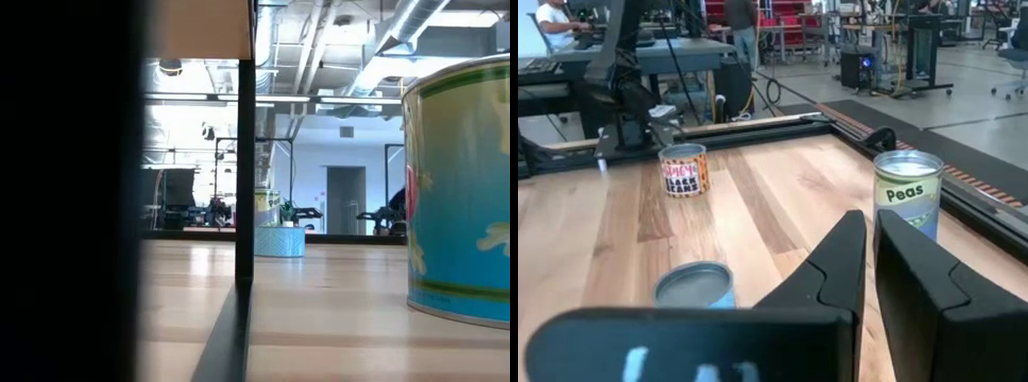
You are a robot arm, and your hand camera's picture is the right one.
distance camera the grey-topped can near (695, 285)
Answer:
about 0.353 m
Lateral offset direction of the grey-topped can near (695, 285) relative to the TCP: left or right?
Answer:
left
